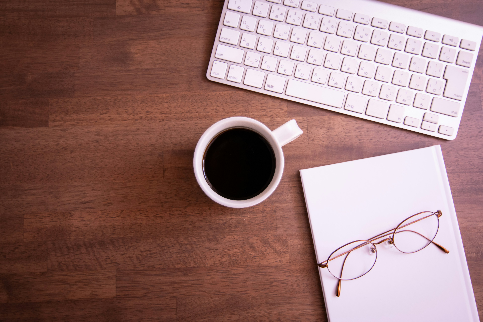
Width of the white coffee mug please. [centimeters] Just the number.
10.4
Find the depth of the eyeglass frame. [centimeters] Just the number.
38.9
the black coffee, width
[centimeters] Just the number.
7.1
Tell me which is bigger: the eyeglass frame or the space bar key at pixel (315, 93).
eyeglass frame
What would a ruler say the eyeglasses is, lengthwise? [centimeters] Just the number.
13.6
